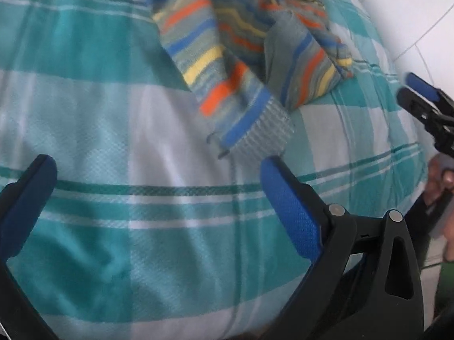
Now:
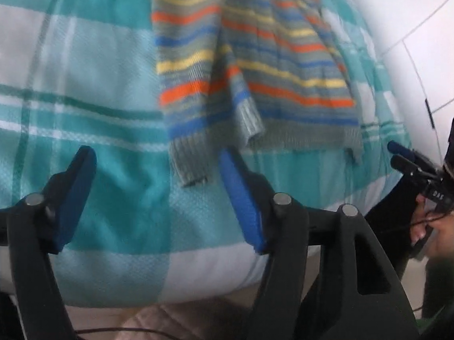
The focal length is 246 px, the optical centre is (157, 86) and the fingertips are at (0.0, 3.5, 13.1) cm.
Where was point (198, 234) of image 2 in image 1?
[163, 307]
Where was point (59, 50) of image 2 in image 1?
[16, 116]
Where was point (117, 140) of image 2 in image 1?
[75, 217]
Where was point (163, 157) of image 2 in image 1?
[125, 234]
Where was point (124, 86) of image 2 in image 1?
[83, 156]
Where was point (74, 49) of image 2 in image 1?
[31, 113]
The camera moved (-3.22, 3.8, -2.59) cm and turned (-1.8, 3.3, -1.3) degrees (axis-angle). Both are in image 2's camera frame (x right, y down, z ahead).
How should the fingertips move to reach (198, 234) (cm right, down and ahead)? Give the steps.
Match in image 1: (163, 307)
Lens distortion: too large to triangulate
Estimated depth ≈ 13.7 cm
Right of the camera ≈ 2.7 cm
Down from the camera ≈ 9.7 cm
From the fingertips = (right, down, depth) − fingertips = (2.7, 9.7, 13.7) − (0.0, 3.5, 13.1) = (2.7, 6.2, 0.6) cm
Between the fingers? no
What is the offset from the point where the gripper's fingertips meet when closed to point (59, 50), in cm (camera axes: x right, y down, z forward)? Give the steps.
Match in image 1: (16, 116)
Lens distortion: too large to triangulate
Estimated depth ≈ 16.3 cm
Right of the camera ≈ -7.0 cm
Down from the camera ≈ -2.5 cm
From the fingertips = (right, down, depth) − fingertips = (-7.0, -2.5, 16.3) − (0.0, 3.5, 13.1) = (-7.0, -6.0, 3.2) cm
Between the fingers? no
